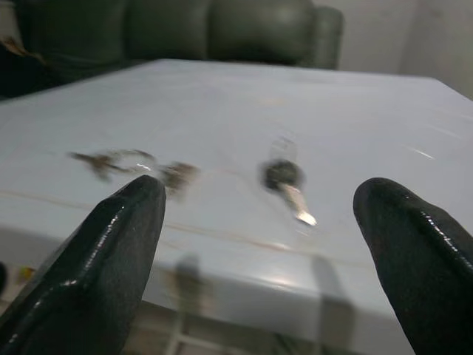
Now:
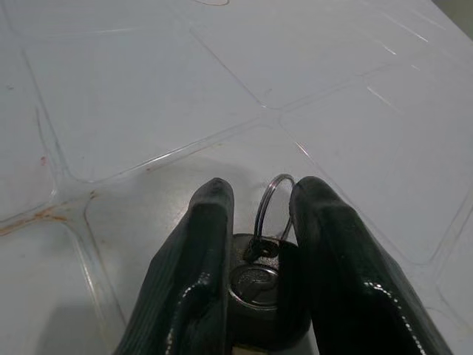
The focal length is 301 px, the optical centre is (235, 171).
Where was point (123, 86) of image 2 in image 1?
[255, 141]
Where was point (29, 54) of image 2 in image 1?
[216, 134]
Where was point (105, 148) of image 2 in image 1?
[257, 159]
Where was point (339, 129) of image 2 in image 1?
[361, 150]
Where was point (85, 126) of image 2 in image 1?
[247, 153]
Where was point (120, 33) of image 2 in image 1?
[246, 124]
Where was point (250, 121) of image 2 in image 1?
[314, 149]
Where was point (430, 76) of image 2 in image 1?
[427, 126]
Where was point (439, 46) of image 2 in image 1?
[439, 110]
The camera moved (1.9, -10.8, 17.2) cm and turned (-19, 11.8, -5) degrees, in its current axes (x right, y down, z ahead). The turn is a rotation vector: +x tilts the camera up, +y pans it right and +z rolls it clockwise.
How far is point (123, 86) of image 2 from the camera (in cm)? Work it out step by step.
In image 1: (255, 141)
Lens distortion: small
Without the rotation = (255, 141) rotated by (19, -11.8, 5) degrees = (199, 31)
Shift in x = 199 - 123 = 76 px
Pixels from centre = 199 - 235 = -36 px
Depth = (focal length * move right - pixels from centre * move ahead) / shift = (301 * 1.9 - (-36) * 17.2) / 76 = (571.9 - (-619.2)) / 76 = 1191.1 / 76 = 15.7 cm
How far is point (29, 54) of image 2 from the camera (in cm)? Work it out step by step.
In image 1: (216, 134)
Lens distortion: small
Without the rotation = (216, 134) rotated by (19, -11.8, 5) degrees = (155, 16)
Shift in x = 155 - 29 = 126 px
Pixels from centre = 155 - 235 = -80 px
Depth = (focal length * move right - pixels from centre * move ahead) / shift = (301 * 1.9 - (-80) * 17.2) / 126 = (571.9 - (-1376)) / 126 = 1947.9 / 126 = 15.5 cm
